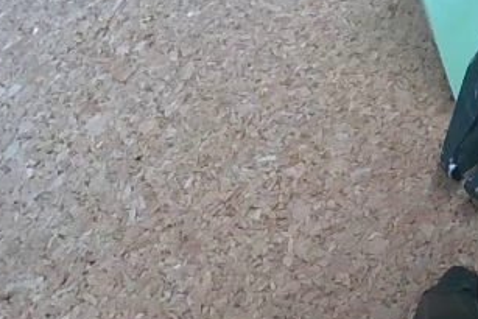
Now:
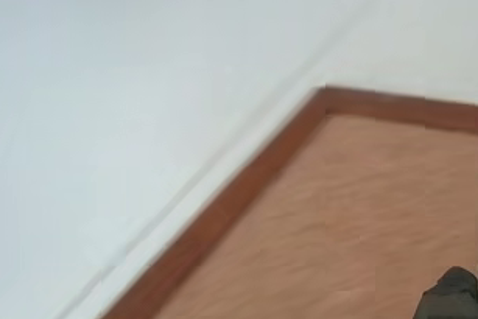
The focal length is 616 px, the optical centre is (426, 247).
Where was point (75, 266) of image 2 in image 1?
out of view
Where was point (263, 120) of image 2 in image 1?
out of view
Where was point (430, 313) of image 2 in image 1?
on the gripper
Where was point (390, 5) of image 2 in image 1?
out of view
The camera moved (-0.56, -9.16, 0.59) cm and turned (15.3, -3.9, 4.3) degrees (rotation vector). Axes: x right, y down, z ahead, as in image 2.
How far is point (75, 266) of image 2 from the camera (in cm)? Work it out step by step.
Same point in image 1: out of view, so can't triangulate
Depth by eye ≈ 25.6 cm
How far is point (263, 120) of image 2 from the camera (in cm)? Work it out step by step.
Same point in image 1: out of view, so can't triangulate
Depth by eye ≈ 32.0 cm
